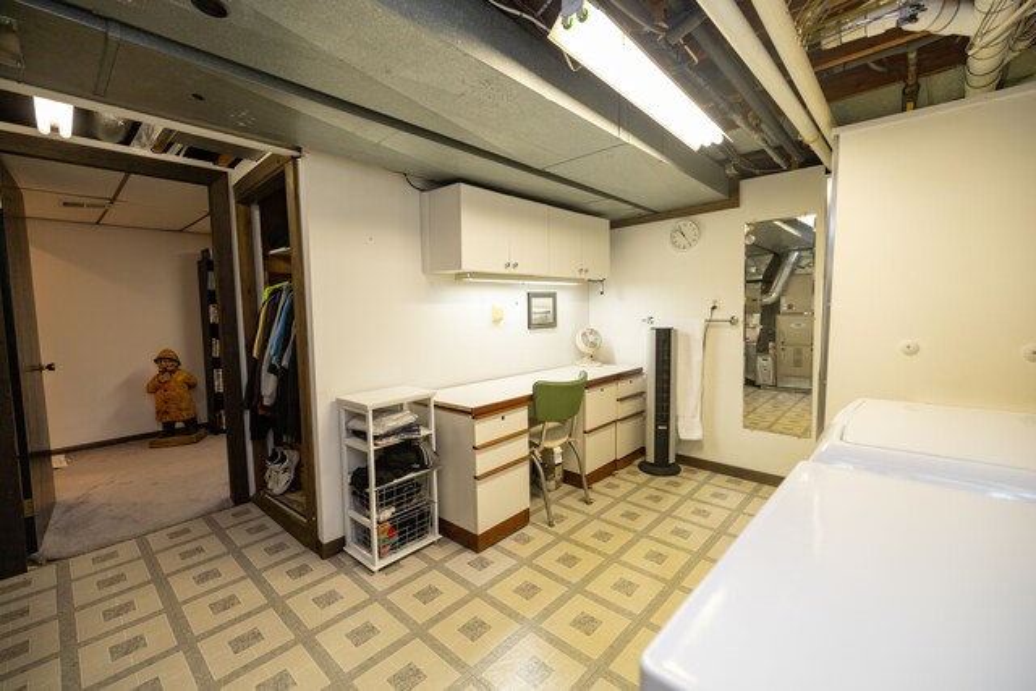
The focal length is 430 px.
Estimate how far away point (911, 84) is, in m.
2.13
